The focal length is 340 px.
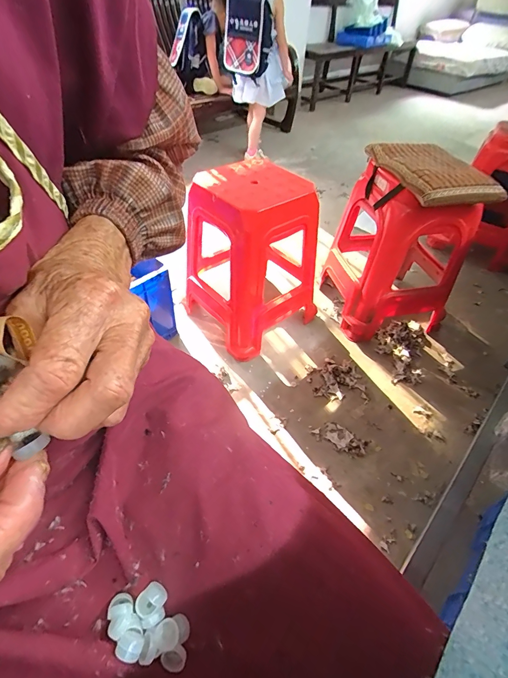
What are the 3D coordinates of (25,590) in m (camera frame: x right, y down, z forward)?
(-0.141, 0.155, 0.207)

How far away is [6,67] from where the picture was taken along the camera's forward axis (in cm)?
15.2

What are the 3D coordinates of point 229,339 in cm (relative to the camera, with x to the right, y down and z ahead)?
(-7.9, 0.2, 110.1)

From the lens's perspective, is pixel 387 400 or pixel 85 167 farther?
pixel 387 400

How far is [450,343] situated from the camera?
1277mm

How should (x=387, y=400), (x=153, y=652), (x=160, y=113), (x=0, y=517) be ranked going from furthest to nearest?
1. (x=387, y=400)
2. (x=160, y=113)
3. (x=153, y=652)
4. (x=0, y=517)

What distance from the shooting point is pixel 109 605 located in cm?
24.0

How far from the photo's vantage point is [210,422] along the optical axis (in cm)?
28.2

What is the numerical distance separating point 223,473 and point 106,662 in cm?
13.1

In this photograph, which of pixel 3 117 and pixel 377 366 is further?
pixel 377 366

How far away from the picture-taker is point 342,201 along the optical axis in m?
1.853

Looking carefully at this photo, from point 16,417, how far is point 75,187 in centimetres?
17.8

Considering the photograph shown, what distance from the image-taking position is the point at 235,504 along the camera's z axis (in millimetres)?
238

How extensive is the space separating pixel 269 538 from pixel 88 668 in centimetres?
13.3

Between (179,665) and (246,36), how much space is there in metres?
2.503

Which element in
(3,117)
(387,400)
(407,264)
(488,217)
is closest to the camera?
(3,117)

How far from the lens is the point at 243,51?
73.92 inches

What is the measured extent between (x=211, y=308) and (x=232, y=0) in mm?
1923

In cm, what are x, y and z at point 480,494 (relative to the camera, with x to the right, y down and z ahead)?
(58.8, 40.3, 86.9)

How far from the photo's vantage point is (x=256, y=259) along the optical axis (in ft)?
3.027

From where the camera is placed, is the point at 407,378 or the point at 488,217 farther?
the point at 488,217

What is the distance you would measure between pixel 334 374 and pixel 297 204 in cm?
54.3

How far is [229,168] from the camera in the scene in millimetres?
1004
